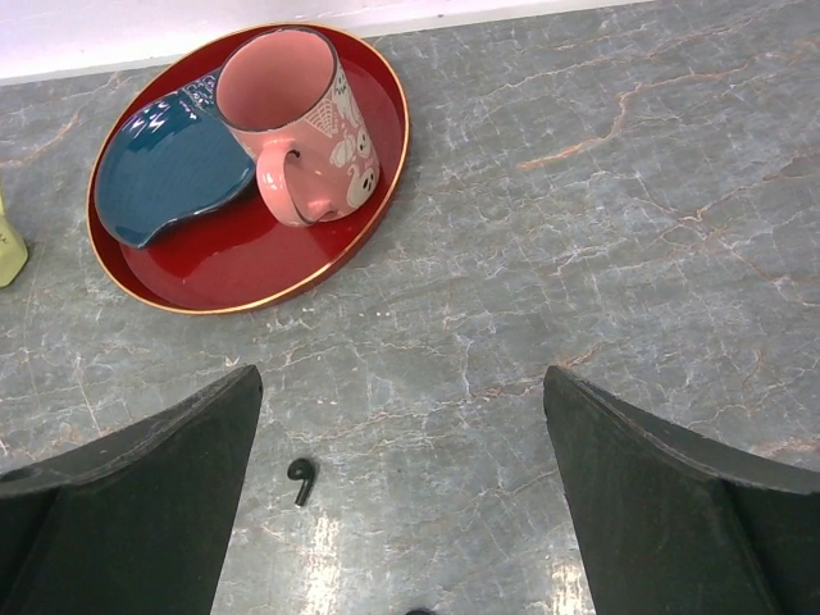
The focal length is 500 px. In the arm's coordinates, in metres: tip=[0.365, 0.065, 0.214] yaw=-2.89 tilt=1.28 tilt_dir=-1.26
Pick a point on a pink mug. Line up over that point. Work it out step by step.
Pink mug: pixel (295, 122)
Going straight down, the gripper lands at: (467, 459)
Offset right in the picture ≈ -0.082 m
Offset up in the picture ≈ 0.185 m
Picture right, in the arm's axes = (cos(yaw), sin(yaw)) = (cos(-2.89), sin(-2.89)) = (-0.969, -0.249)
Picture up, in the arm's axes = (-sin(yaw), cos(yaw)) = (0.249, -0.969)
Move = offset right × picture right + offset up × picture up = -0.082 × (-0.969, -0.249) + 0.185 × (0.249, -0.969) = (0.126, -0.159) m
Goal = tip + move = (0.365, 0.065) + (0.126, -0.159) = (0.491, -0.094) m
Length of the move = √(0.126² + (-0.159)²) = 0.203 m
Lined up to begin with (within 0.02 m)? 0.203 ≥ 0.02, so no
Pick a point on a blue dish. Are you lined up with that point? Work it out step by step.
Blue dish: pixel (162, 173)
Going straight down, the gripper lands at: (467, 459)
Offset right in the picture ≈ -0.259 m
Offset up in the picture ≈ 0.253 m
Picture right, in the arm's axes = (cos(yaw), sin(yaw)) = (cos(-2.89), sin(-2.89)) = (-0.969, -0.249)
Picture up, in the arm's axes = (-sin(yaw), cos(yaw)) = (0.249, -0.969)
Move = offset right × picture right + offset up × picture up = -0.259 × (-0.969, -0.249) + 0.253 × (0.249, -0.969) = (0.314, -0.181) m
Goal = tip + move = (0.365, 0.065) + (0.314, -0.181) = (0.679, -0.116) m
Length of the move = √(0.314² + (-0.181)²) = 0.362 m
Lined up (within 0.02 m)? 0.362 ≥ 0.02, so no
